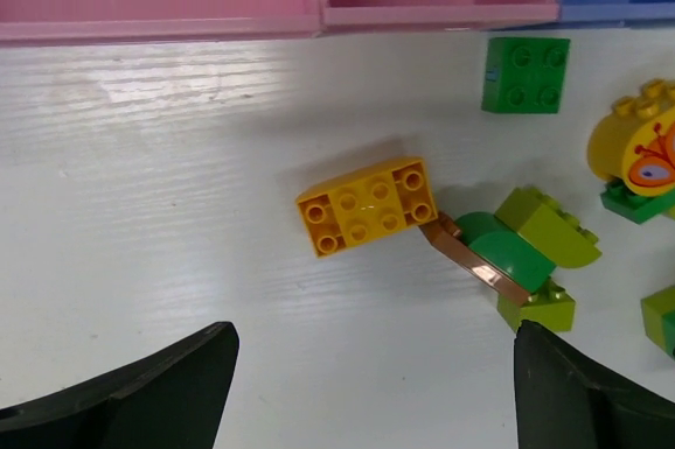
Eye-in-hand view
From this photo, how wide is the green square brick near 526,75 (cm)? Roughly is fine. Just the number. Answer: 4
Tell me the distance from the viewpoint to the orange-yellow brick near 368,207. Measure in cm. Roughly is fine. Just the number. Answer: 22
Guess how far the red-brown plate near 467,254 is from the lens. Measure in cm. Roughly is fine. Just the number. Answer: 22
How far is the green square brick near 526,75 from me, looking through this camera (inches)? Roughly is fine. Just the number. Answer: 8
